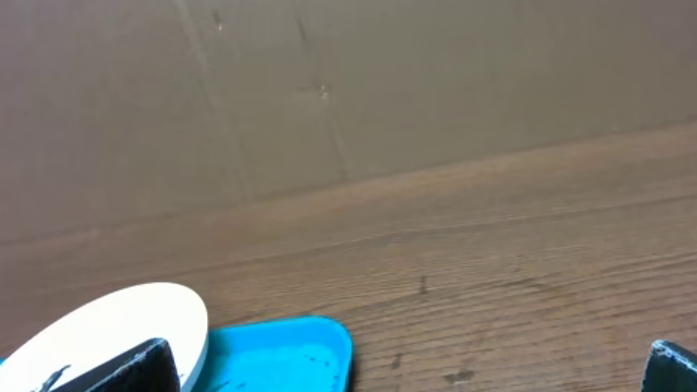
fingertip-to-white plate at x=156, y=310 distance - 397 mm
